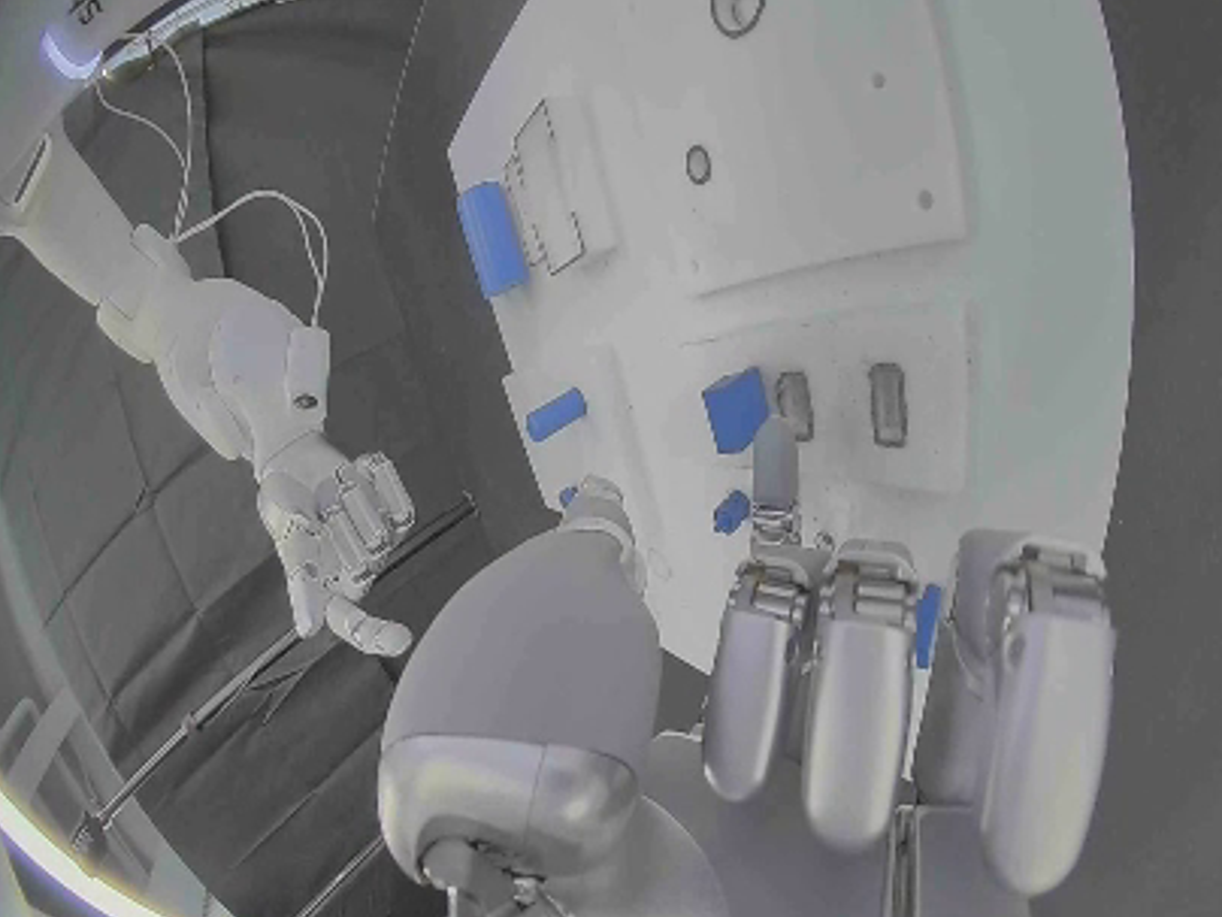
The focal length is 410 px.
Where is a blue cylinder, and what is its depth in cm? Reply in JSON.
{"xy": [491, 237], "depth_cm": 21.5}
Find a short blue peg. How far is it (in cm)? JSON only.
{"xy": [739, 410], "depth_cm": 14.2}
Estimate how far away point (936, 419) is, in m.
0.106
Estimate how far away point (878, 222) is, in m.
0.095
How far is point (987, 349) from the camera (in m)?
0.092
